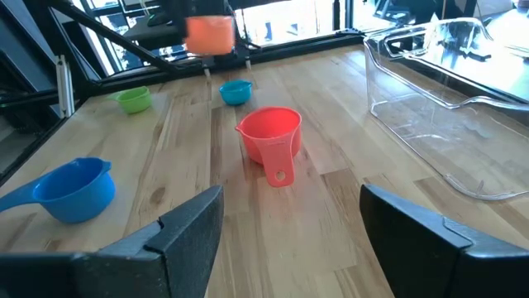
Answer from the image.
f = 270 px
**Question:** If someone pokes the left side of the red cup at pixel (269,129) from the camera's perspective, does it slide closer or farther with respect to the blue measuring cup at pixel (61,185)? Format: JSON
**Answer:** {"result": "farther"}

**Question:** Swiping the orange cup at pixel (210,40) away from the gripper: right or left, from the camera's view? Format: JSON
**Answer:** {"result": "left"}

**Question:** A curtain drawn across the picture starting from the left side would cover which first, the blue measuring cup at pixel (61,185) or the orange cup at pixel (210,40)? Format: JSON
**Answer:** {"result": "the blue measuring cup"}

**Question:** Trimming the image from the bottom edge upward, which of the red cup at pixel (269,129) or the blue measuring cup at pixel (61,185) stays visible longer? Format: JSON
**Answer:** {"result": "the red cup"}

